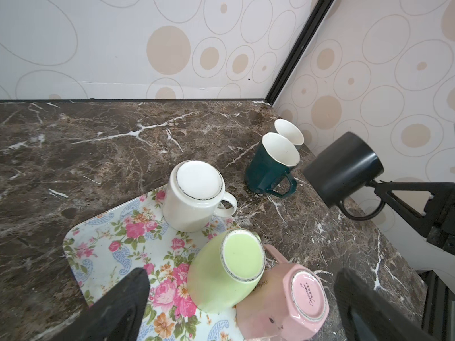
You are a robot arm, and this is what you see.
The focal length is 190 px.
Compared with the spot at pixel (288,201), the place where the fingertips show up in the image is lower.
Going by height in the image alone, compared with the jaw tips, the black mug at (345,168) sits higher.
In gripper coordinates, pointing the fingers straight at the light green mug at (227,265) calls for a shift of 0.015 m left and 0.090 m down.
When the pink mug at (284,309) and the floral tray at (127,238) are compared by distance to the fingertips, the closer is the pink mug.
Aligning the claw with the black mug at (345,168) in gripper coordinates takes 0.144 m right and 0.030 m down.
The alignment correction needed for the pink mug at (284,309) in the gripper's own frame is 0.046 m right and 0.128 m down.
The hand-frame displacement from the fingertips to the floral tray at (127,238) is 0.162 m left, 0.115 m down and 0.138 m forward.
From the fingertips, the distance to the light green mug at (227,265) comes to 0.119 m.
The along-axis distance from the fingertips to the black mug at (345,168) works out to 0.175 m.
